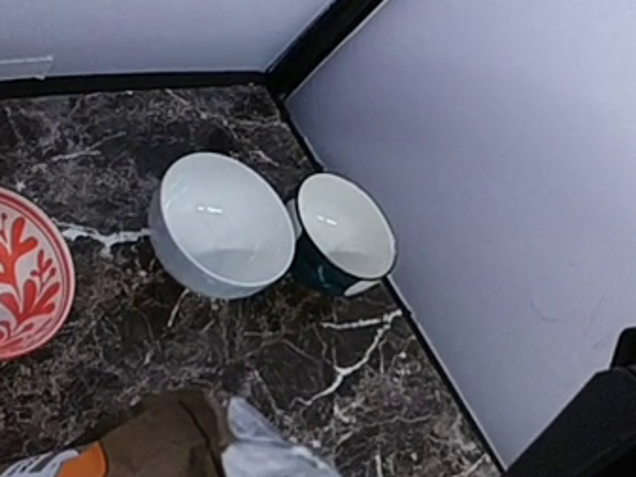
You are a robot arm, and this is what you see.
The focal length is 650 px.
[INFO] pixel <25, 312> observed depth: 38 cm.
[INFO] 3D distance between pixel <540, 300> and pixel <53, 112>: 51 cm.
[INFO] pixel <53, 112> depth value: 51 cm.
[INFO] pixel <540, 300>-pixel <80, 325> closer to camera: Pixel <80, 325>.
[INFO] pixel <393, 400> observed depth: 59 cm.
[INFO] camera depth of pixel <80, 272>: 45 cm.
